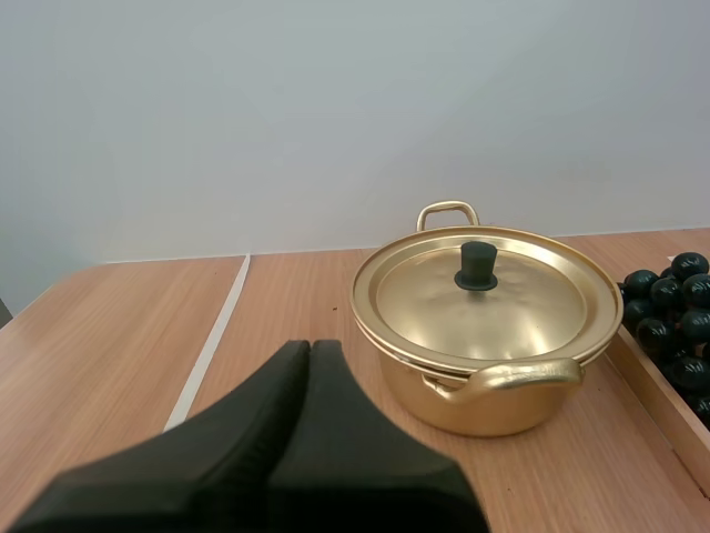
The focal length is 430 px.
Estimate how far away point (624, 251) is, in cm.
46.0
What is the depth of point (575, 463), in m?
0.252
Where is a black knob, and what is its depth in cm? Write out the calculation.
Position in the image: (477, 268)
Endpoints: (476, 241), (476, 290)
Size in the image = 290 - 241 = 49 px
True size: about 3.2 cm
Depth = focal length * true size / size in the image = 430 * 3.2 / 49 = 28.1 cm
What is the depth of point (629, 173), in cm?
46.3
